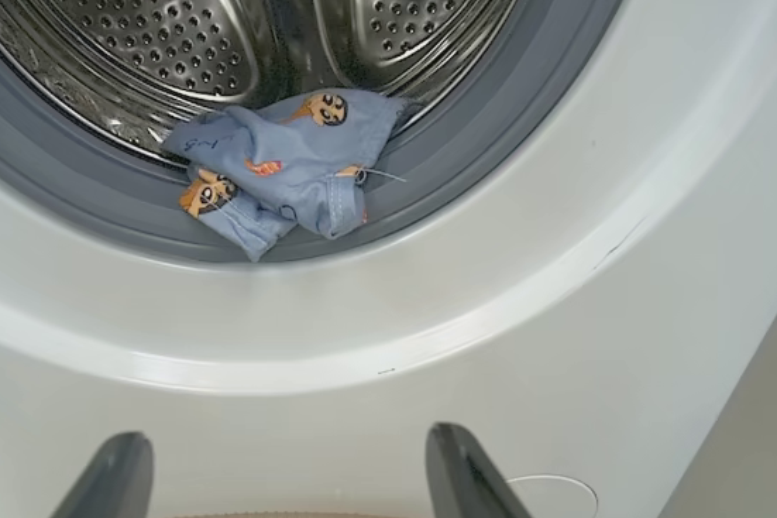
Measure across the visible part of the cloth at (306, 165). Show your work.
True size ~ 10.1 cm
Edge pixels: (180, 200), (384, 145)
Apparent size = sqrt((384 - 180)**2 + (200 - 145)**2) = 211 px
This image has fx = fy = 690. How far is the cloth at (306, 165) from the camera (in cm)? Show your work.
Distance = focal length * true size / apparent size = 690 * 10.1 / 211 = 33.0 cm
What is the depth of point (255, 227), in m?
0.32
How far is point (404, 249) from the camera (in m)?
0.35
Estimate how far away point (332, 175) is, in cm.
31.6
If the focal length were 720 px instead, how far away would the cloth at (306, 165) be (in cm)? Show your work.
Distance = focal length * true size / apparent size = 720 * 10.1 / 211 = 34.5 cm
